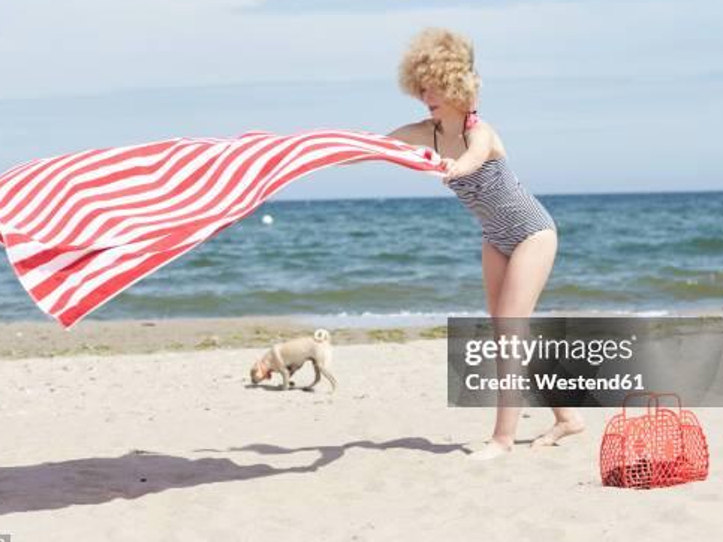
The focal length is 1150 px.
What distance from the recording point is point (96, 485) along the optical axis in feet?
19.9

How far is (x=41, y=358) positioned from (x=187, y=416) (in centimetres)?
426

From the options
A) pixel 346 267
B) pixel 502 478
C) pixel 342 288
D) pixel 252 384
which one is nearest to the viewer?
pixel 502 478

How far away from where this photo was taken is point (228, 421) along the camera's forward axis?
7.96 m

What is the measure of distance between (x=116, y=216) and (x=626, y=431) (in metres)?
2.70

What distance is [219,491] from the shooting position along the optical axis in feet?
19.0

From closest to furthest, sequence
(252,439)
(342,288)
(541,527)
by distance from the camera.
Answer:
(541,527)
(252,439)
(342,288)

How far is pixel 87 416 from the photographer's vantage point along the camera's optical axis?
8243mm

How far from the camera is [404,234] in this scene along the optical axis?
39.1 metres

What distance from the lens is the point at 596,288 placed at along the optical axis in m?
20.4

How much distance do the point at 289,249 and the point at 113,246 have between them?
26322 millimetres

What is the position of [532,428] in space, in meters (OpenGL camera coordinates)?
(1.09, -1.01, -7.36)

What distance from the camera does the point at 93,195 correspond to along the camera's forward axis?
5.61m

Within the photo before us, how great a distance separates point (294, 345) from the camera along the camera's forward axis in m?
9.05

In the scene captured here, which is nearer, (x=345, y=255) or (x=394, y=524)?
(x=394, y=524)

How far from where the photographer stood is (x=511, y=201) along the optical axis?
19.8ft

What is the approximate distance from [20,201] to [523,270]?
2.57 meters

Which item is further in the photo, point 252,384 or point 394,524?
point 252,384

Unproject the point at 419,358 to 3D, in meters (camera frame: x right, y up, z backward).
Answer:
(0.54, -0.81, -10.69)

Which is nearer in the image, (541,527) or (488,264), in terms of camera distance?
(541,527)

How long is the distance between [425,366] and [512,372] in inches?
160

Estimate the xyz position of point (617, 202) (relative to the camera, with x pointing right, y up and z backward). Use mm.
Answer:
(17678, 4704, -79278)

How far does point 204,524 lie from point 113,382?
4.82 metres
